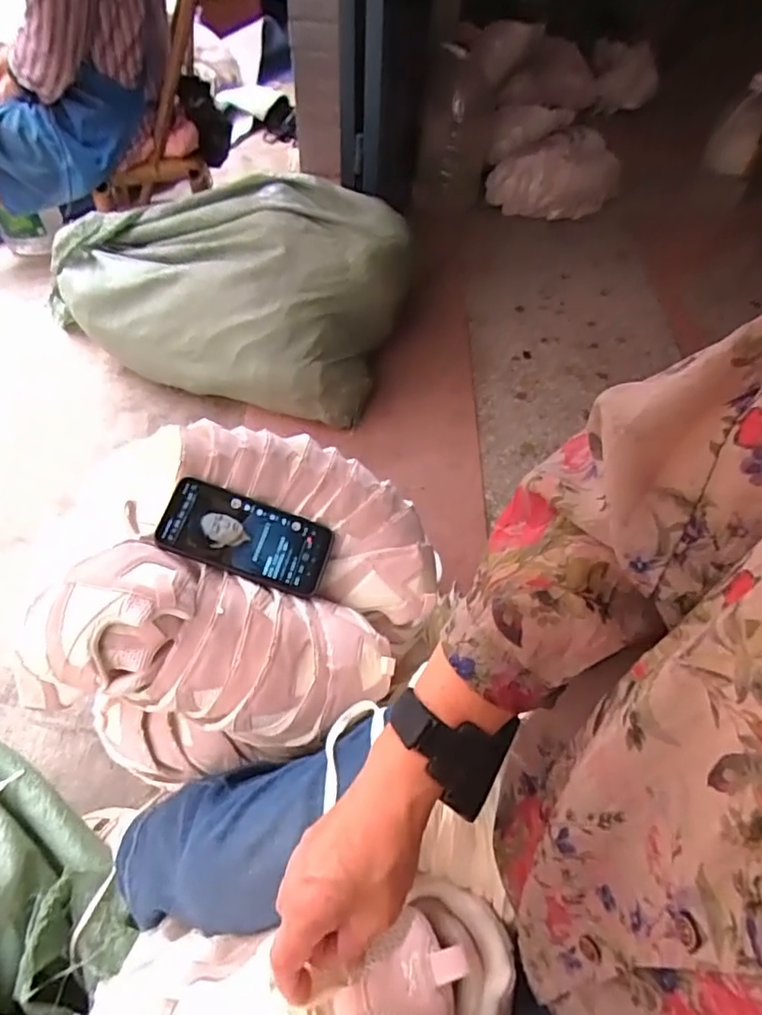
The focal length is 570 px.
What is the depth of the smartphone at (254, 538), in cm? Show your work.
Edge pixels: (164, 509), (325, 568)
True size across the line of sight: about 17.3 cm
Size in pixels = sqrt((325 - 164)^2 + (568 - 509)^2) = 171 px
Distance = focal length * true size / size in pixels = 570 * 17.3 / 171 = 57.7 cm
